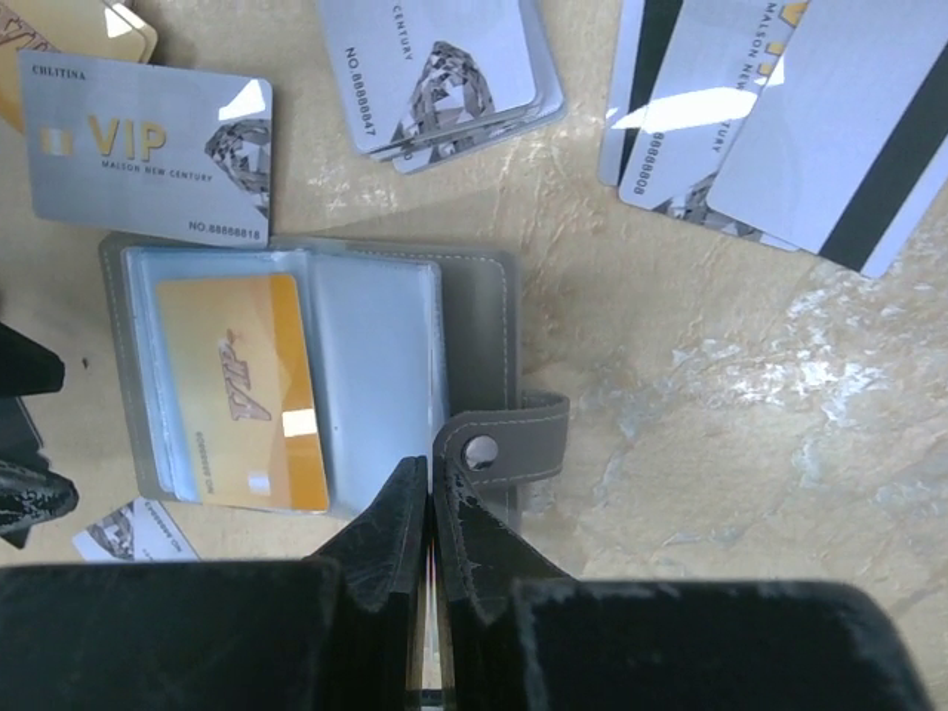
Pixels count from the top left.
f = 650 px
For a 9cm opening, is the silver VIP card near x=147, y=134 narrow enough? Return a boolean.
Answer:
true
